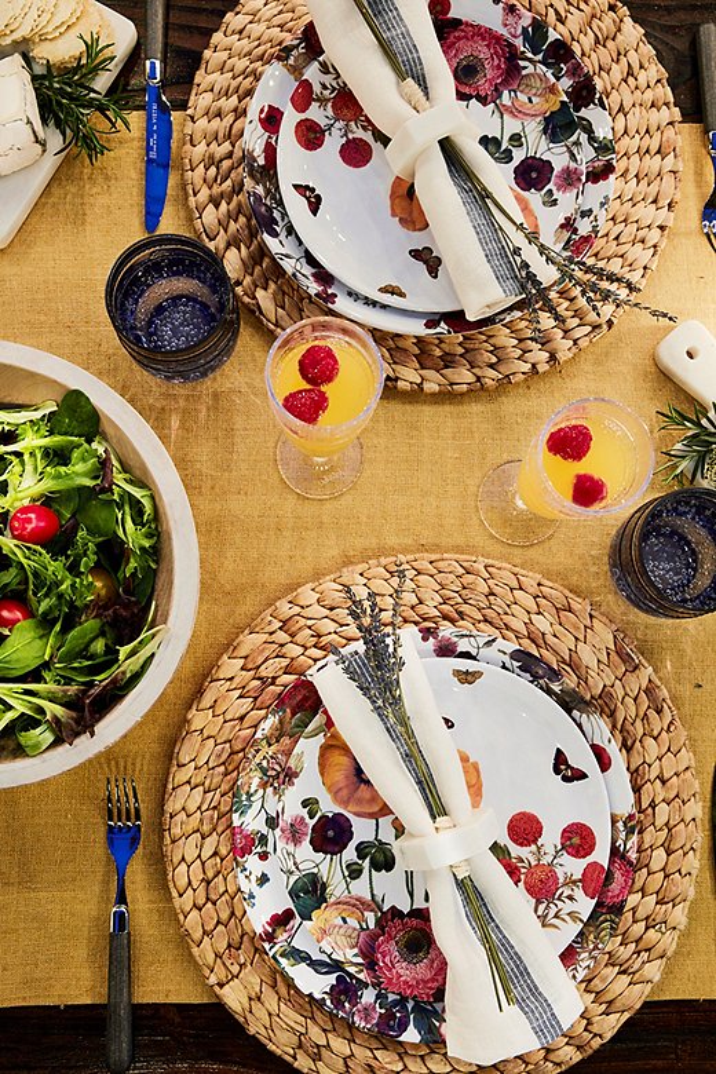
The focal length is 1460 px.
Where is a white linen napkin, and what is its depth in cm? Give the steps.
Location: (446, 864)
Edge pixels: (335, 661), (529, 1049)
Size in the image = √((529 - 335)² + (1049 - 661)²) = 434 px
Actual size ≈ 26.5 cm
Distance from the camera = focal length × actual size / size in the image = 1460 × 26.5 / 434 = 89.1 cm
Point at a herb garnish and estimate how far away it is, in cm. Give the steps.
Location: (81, 101)
Edge pixels: (80, 37), (94, 163)
Size in the image = √((94 - 80)² + (163 - 37)²) = 127 px
Actual size ≈ 8.4 cm
Distance from the camera = focal length × actual size / size in the image = 1460 × 8.4 / 127 = 96.6 cm
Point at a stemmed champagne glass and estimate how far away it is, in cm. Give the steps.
Location: (322, 402)
Edge pixels: (317, 499), (328, 317)
Size in the image = √((328 - 317)² + (499 - 317)²) = 182 px
Actual size ≈ 12.0 cm
Distance from the camera = focal length × actual size / size in the image = 1460 × 12.0 / 182 = 96.3 cm
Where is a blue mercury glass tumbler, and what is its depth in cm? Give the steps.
Location: (172, 307)
Edge pixels: (141, 240), (205, 376)
Size in the image = √((205 - 141)² + (376 - 240)²) = 150 px
Actual size ≈ 10.1 cm
Distance from the camera = focal length × actual size / size in the image = 1460 × 10.1 / 150 = 98.3 cm
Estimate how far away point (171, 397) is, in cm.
99.8
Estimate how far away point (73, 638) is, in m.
0.86
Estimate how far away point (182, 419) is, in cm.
99.7
